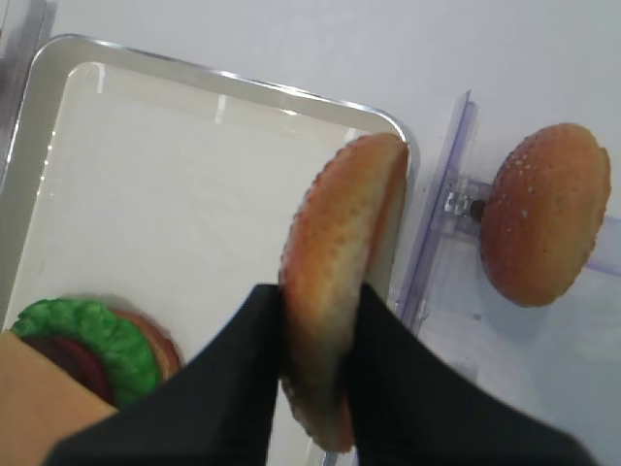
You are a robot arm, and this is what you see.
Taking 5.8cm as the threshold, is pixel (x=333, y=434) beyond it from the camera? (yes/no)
yes

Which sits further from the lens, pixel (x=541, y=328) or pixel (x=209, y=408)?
Pixel (x=541, y=328) is further away.

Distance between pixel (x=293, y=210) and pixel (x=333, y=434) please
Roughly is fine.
Around 20cm.

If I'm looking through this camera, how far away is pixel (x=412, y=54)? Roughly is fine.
Estimated at 30cm.

